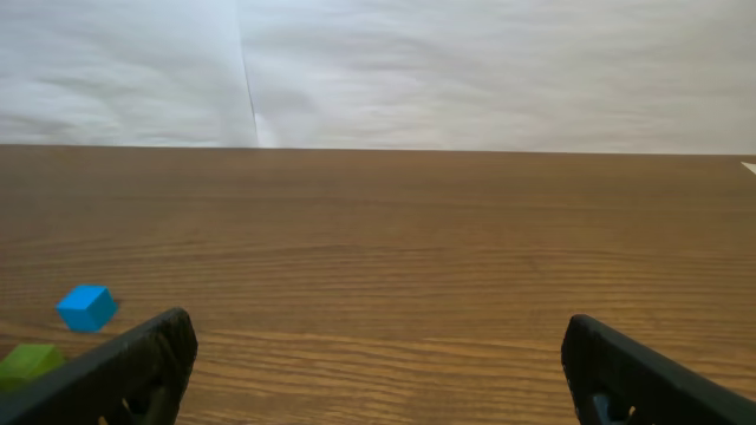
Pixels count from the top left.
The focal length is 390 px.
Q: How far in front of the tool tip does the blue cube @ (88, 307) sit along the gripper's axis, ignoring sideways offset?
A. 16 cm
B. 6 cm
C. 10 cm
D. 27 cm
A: A
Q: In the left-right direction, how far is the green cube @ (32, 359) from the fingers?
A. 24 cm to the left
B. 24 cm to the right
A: A
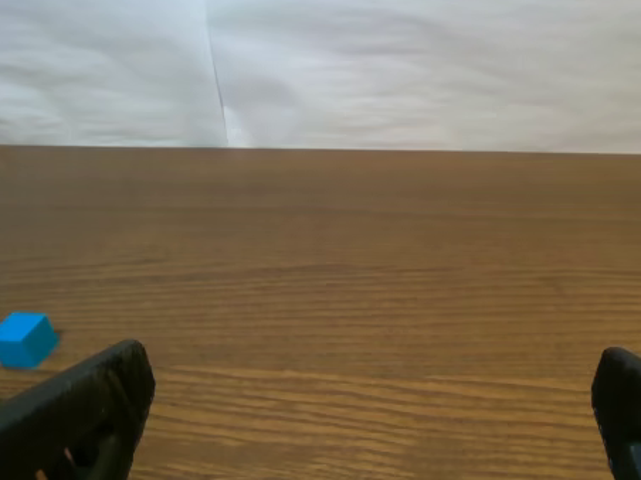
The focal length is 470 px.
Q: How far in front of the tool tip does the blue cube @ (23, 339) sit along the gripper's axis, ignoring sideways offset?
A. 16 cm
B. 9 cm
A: A
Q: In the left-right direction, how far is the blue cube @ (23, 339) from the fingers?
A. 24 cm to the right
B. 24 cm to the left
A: B
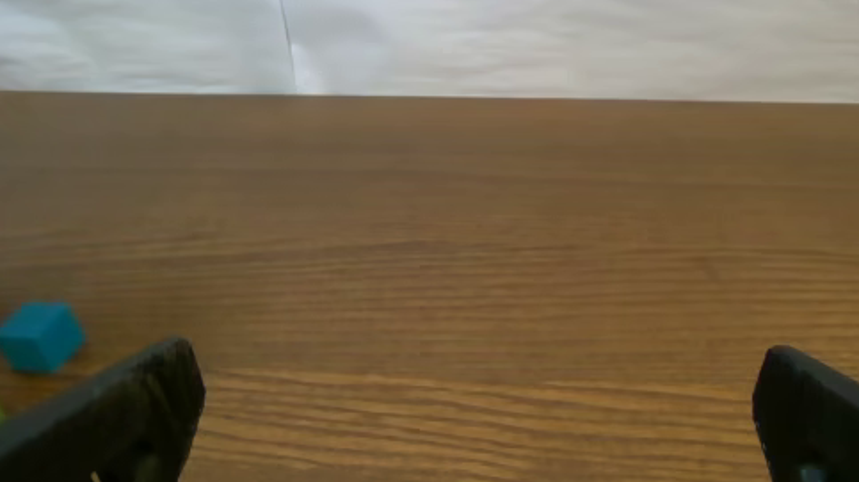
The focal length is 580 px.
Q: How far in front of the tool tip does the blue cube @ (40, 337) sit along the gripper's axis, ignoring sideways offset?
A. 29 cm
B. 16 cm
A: B
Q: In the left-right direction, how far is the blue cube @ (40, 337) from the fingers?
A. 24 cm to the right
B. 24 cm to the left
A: B
